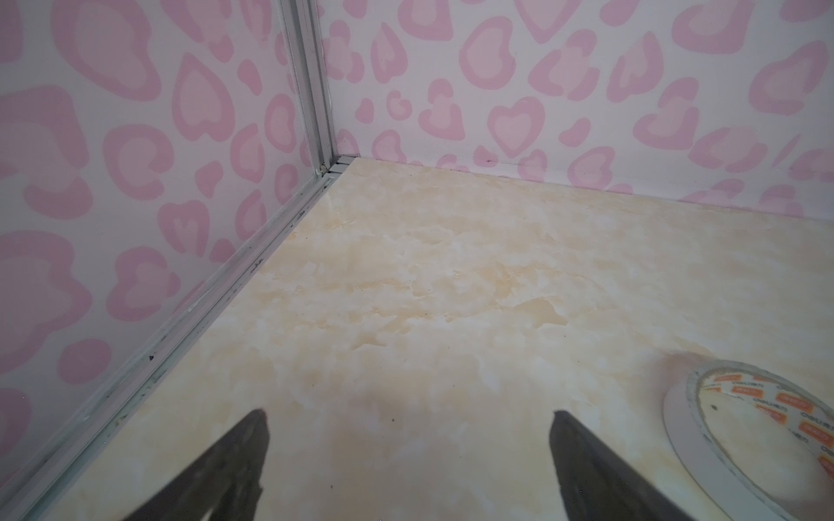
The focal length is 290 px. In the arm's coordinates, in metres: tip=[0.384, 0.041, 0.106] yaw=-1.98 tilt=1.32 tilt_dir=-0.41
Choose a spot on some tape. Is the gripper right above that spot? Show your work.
Tape: pixel (734, 487)
Going straight down, the gripper lands at: (401, 505)
Offset right in the picture ≈ 0.171 m
Offset up in the picture ≈ 0.002 m
Picture right, in the arm's axes = (cos(yaw), sin(yaw)) = (cos(-1.98), sin(-1.98)) = (-0.398, -0.917)
Picture up, in the arm's axes = (-sin(yaw), cos(yaw)) = (0.917, -0.398)
Move = offset right × picture right + offset up × picture up = 0.171 × (-0.398, -0.917) + 0.002 × (0.917, -0.398) = (-0.066, -0.158) m
Goal = tip + move = (0.384, 0.041) + (-0.066, -0.158) = (0.318, -0.117) m
Length of the move = √((-0.066)² + (-0.158)²) = 0.171 m
Lined up (within 0.02 m)? 0.171 ≥ 0.02, so no
